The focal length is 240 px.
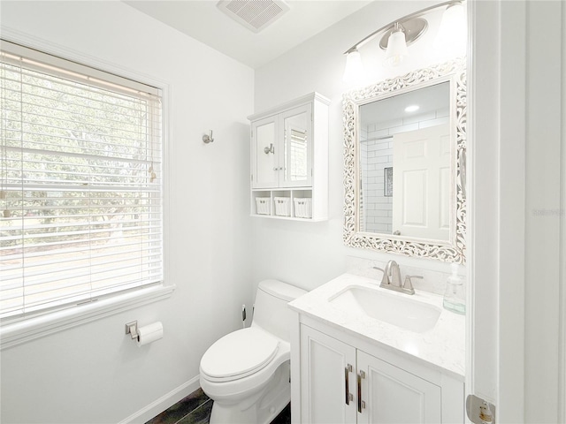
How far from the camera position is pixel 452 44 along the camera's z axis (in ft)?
3.68

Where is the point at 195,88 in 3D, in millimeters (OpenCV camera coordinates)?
(-615, -871, 1700)

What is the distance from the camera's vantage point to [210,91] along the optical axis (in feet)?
5.87

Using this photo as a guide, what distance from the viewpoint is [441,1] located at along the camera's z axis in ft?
3.86

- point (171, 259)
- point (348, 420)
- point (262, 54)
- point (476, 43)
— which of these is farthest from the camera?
point (262, 54)

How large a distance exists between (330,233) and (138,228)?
1199mm

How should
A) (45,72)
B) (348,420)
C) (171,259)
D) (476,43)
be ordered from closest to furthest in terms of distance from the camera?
(476,43) → (348,420) → (45,72) → (171,259)

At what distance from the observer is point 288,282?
1.84 metres

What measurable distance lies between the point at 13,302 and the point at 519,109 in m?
1.84

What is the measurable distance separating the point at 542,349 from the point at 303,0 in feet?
5.78

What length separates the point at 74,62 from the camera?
4.04ft

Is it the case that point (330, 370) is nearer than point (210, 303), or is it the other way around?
point (330, 370)

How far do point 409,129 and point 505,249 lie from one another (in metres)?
1.06

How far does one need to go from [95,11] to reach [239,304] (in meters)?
2.09

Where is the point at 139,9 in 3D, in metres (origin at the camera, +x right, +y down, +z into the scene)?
(-0.85, -1.20, 1.42)

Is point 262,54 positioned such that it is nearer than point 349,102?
No

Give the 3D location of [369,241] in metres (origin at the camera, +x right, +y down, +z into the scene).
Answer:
(0.51, 0.17, 1.41)

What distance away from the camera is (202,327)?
70.0 inches

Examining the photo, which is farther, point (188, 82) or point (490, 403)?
point (188, 82)

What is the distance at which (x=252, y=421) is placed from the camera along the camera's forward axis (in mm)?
1362

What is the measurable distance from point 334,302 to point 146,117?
1.55 metres

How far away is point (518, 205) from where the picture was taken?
0.35 m

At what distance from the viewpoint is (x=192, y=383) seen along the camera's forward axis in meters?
1.70
